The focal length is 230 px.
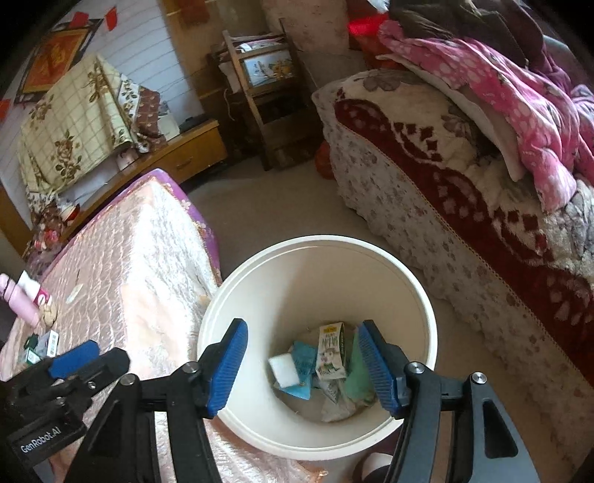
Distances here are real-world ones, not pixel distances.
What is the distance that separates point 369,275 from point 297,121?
1138mm

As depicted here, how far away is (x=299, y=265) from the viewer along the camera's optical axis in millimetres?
326

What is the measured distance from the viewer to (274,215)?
98.8 centimetres

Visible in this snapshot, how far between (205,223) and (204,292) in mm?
342

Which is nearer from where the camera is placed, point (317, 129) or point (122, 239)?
point (122, 239)

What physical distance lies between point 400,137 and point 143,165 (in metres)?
1.338

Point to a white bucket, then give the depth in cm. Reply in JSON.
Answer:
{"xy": [316, 282], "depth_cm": 35.4}

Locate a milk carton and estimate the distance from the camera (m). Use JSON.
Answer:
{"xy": [330, 352], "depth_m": 0.379}

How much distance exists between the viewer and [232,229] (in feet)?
3.293

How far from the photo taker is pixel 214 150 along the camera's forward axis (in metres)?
1.188

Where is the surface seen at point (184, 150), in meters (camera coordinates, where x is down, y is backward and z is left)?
(-0.651, -1.093, 0.677)

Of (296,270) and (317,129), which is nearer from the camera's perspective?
(296,270)

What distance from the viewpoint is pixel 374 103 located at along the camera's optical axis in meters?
0.373

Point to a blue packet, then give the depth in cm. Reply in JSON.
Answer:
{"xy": [303, 365], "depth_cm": 38.9}

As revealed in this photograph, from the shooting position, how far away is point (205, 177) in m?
1.433

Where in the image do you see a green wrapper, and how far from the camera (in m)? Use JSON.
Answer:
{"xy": [356, 378], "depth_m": 0.349}

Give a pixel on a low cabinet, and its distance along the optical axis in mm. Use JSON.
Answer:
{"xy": [178, 156], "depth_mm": 1098}

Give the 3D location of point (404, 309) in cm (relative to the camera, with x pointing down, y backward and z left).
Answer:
(5.8, -25.1, -12.6)

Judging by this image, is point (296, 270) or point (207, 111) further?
point (207, 111)

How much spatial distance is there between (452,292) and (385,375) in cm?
52.0

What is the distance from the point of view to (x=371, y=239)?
2.496 ft

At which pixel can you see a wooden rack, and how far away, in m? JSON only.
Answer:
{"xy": [267, 93], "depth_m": 0.997}

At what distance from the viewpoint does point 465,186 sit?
278 mm
